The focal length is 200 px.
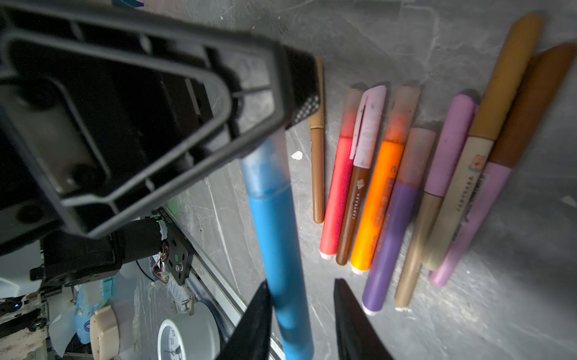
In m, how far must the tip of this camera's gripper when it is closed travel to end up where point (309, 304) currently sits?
0.131

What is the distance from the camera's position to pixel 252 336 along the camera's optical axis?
0.062 m

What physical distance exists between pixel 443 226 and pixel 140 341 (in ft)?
2.174

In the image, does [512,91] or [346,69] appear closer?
[512,91]

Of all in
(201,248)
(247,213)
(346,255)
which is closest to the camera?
(346,255)

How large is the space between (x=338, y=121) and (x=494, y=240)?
129mm

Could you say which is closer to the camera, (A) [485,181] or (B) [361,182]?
(A) [485,181]

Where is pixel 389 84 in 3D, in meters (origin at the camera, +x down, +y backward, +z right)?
(-0.063, -0.154, 0.066)

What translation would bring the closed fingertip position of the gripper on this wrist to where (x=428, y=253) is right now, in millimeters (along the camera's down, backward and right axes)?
(-2, -37, 83)

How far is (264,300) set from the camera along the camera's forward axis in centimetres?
7.6

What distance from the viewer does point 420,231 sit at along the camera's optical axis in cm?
13.5

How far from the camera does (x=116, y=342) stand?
1.855ft

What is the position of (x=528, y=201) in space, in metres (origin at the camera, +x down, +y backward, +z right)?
(0.015, -0.113, 0.126)

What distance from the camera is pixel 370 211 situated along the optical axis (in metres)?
0.151

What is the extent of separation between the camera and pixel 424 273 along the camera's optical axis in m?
0.144

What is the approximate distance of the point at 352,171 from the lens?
16.3 cm

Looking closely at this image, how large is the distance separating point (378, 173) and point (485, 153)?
0.192 feet

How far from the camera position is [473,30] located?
0.409 feet

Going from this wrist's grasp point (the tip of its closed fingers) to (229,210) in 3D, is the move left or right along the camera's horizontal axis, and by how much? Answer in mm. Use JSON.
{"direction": "left", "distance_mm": 96}

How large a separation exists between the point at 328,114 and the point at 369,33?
65 mm

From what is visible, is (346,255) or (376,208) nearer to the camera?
(376,208)

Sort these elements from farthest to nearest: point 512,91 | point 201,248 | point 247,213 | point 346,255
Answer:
point 201,248
point 247,213
point 346,255
point 512,91

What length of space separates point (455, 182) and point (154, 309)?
0.561 m

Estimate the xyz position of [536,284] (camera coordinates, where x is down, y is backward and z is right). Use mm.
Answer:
(58, -112, 130)

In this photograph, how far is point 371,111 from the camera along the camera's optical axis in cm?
14.9

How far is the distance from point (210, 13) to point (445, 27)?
296 mm

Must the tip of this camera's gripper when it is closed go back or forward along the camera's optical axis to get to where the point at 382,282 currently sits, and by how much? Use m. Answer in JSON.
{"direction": "forward", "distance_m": 0.054}
